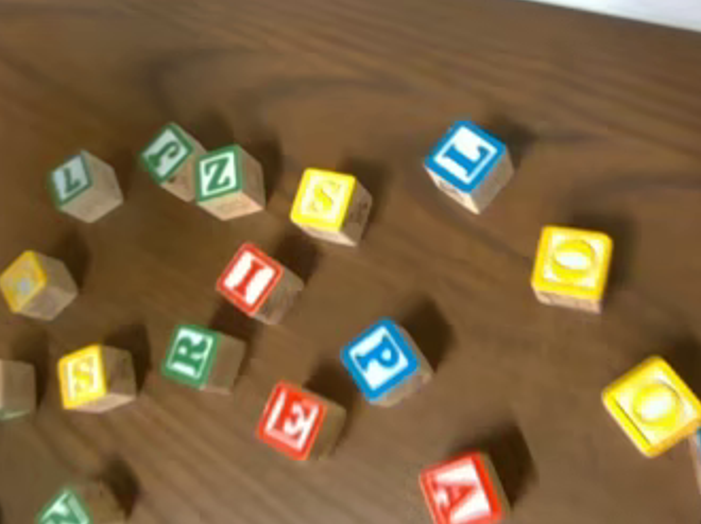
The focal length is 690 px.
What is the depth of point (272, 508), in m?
0.36
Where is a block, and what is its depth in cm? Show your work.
Position in the image: (655, 406)
Edge pixels: (627, 374), (681, 439)
Size in the image = sqrt((681 - 627)**2 + (439 - 374)**2) = 85 px
Real size ~ 3.2 cm
Distance = focal length * real size / size in the image = 690 * 3.2 / 85 = 26.0 cm
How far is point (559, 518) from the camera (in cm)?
31.2
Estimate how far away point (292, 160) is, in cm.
40.8
